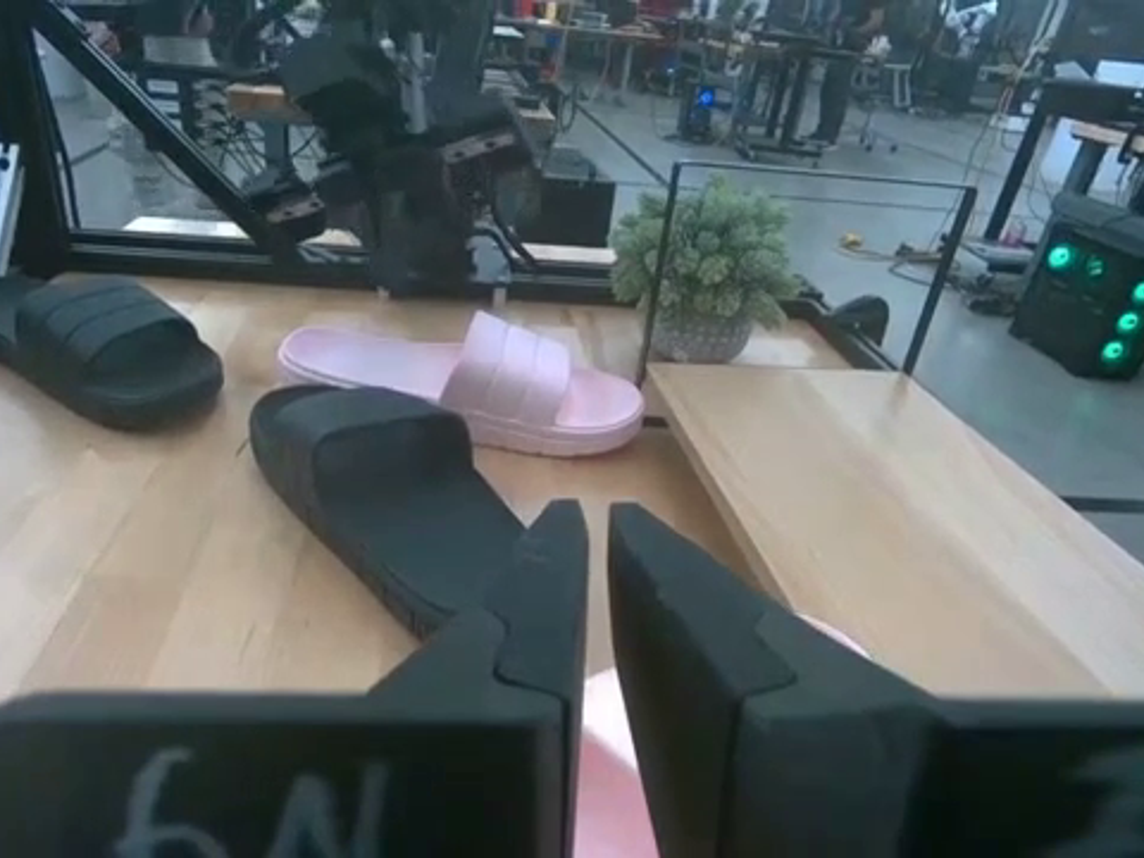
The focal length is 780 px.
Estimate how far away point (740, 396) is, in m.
0.508
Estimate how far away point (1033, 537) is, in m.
0.395
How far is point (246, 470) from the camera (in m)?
0.462
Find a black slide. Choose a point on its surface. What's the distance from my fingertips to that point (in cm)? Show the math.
Where the fingertips would meet: pixel (597, 557), depth ~ 10.9 cm
Black slide: pixel (84, 334), depth ~ 47.9 cm
Forward = object depth - fingertip depth = 47.9 - 10.9 = 37.0 cm
Right of the fingertips ~ -28.4 cm
Down from the fingertips ~ -7.5 cm
Total distance = sqrt(forward**2 + right**2 + down**2) = sqrt(37.0**2 + (-28.4)**2 + (-7.5)**2) = 47.2 cm
